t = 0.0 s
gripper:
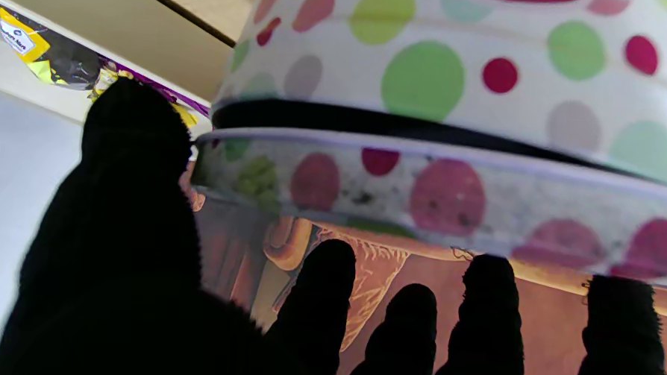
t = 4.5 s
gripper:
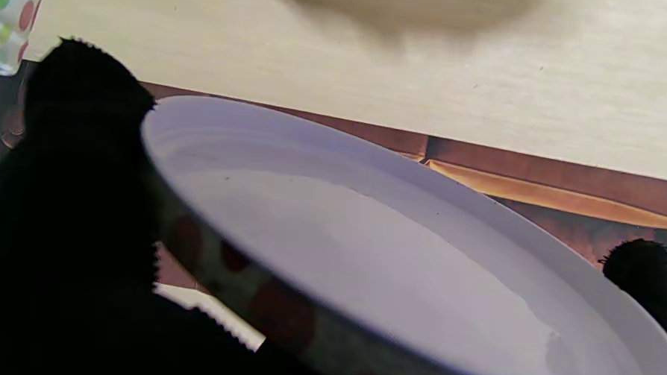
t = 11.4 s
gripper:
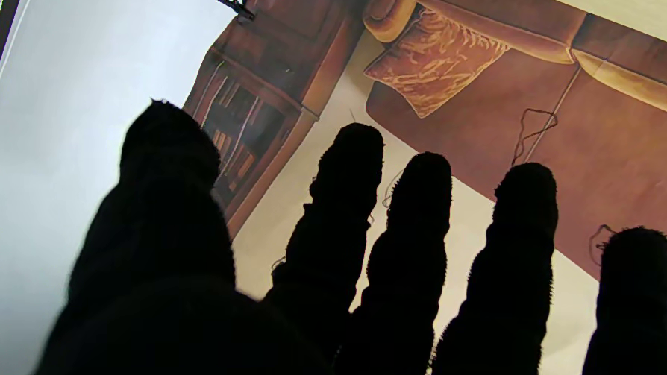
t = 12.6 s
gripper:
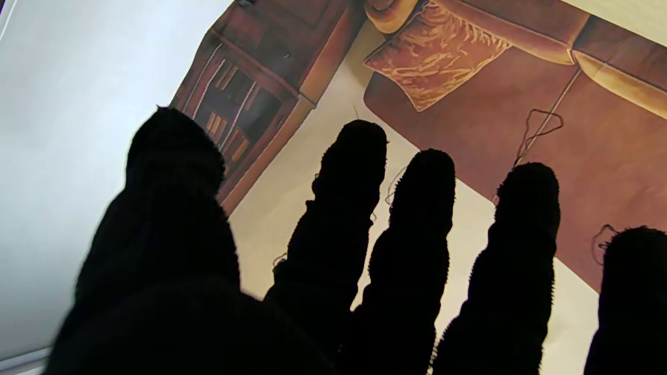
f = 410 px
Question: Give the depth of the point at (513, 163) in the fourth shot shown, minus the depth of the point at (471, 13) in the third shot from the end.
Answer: 55.1 centimeters

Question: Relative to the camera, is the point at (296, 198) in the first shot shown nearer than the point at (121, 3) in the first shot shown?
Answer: yep

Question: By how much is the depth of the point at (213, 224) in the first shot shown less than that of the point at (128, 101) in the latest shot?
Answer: 26.7 centimeters

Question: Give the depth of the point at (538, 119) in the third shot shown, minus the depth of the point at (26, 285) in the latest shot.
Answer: -85.0 centimeters

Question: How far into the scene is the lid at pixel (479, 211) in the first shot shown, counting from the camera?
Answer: 5.3 centimeters

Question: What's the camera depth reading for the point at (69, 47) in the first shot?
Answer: 23.5 centimeters

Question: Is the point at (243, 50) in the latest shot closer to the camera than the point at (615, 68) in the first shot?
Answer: nope

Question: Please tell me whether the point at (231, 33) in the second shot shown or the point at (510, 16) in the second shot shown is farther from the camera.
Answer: the point at (231, 33) in the second shot shown

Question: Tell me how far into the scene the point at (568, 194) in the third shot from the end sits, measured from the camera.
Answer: 57.3 centimeters

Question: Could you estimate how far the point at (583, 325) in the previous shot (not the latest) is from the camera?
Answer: 63.2 centimeters

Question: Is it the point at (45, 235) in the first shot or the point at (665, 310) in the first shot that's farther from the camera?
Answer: the point at (665, 310) in the first shot

